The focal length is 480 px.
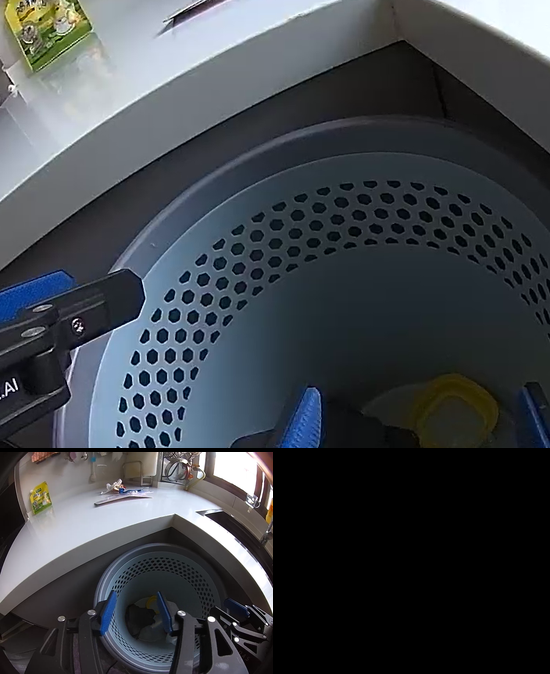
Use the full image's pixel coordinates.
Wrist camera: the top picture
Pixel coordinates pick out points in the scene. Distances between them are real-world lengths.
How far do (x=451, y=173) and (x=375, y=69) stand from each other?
3.09 inches

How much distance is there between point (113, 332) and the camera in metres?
0.26

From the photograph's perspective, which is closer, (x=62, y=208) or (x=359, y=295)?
(x=62, y=208)

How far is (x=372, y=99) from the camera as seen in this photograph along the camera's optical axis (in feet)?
0.90

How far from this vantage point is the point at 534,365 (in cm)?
23.4

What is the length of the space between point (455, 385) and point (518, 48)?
31.2 centimetres

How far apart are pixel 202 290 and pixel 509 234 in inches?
7.41

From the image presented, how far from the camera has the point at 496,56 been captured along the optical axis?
0.489 ft

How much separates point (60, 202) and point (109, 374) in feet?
0.34

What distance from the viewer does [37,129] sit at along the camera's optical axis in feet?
1.12

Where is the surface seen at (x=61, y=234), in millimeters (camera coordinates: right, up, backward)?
(-138, -3, -287)

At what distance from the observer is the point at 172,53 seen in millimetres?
288

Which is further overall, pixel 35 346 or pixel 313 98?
pixel 313 98

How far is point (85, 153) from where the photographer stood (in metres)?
0.26

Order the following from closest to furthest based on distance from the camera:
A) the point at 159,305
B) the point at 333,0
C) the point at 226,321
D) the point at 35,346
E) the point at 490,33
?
the point at 35,346 → the point at 490,33 → the point at 333,0 → the point at 159,305 → the point at 226,321

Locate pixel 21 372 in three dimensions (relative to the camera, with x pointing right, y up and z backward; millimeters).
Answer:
(-69, -34, -109)

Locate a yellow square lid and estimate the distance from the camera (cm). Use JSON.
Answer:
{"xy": [458, 416], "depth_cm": 34.8}

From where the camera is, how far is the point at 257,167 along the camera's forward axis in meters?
0.28
